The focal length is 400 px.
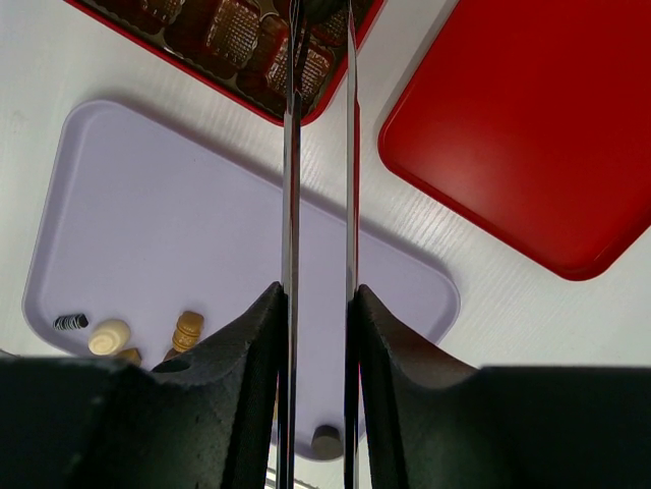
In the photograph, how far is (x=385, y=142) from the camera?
10.32 inches

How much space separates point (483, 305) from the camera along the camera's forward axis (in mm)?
305

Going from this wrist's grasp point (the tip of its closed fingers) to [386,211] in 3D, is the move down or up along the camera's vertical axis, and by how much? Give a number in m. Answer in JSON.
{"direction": "up", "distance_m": 0.041}

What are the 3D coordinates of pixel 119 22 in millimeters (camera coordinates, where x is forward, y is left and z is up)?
(199, 105, 112)

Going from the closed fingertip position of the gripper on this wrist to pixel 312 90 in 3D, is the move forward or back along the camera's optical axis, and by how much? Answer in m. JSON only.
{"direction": "forward", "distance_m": 0.101}

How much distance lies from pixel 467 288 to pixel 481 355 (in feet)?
0.210

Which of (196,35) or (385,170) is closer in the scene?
(196,35)

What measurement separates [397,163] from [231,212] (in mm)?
123

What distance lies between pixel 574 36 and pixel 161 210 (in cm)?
29.2

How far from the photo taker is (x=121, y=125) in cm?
27.2

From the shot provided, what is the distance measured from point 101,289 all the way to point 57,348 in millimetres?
71

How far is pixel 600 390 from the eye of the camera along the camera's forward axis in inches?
1.29

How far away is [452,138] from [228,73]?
144mm

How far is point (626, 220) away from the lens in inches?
10.63

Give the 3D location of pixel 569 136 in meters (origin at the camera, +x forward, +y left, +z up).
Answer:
(0.253, -0.155, 0.069)

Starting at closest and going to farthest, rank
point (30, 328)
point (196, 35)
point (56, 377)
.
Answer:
1. point (56, 377)
2. point (196, 35)
3. point (30, 328)

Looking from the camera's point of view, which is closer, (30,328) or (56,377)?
(56,377)

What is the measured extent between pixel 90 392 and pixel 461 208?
10.66 inches

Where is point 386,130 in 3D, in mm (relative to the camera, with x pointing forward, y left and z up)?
(259, -38, 74)

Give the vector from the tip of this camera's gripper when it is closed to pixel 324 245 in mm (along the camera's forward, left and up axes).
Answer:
(145, -1, 17)

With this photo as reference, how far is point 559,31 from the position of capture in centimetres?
23.2

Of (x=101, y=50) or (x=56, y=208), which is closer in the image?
(x=101, y=50)

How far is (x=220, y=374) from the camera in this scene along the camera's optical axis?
7.0cm

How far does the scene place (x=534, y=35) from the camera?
9.19 inches

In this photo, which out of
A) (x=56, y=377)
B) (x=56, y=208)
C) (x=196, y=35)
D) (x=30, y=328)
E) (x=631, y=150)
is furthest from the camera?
(x=30, y=328)

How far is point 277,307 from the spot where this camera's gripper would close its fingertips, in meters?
0.031

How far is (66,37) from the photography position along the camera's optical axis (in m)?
0.254
